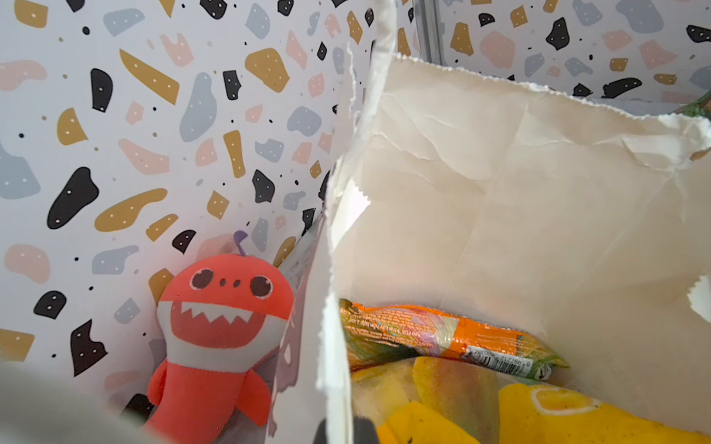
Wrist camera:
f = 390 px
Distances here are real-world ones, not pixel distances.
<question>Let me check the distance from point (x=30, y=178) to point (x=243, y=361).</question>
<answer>8.4 in.</answer>
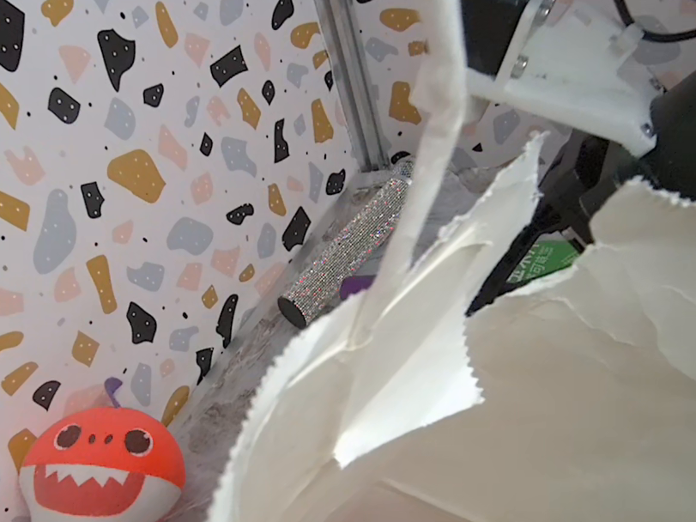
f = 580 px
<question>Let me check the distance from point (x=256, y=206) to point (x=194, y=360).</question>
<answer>7.0 in.</answer>
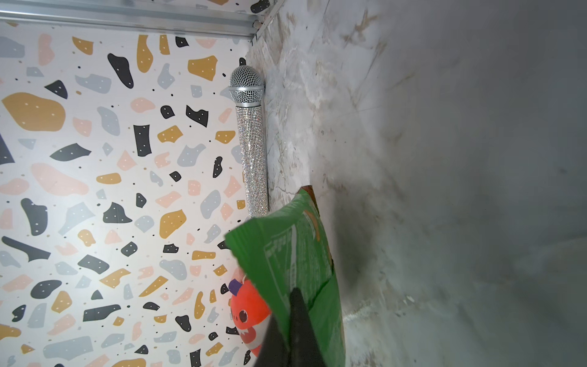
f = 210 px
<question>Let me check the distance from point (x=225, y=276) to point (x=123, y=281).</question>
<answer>7.9 in.</answer>
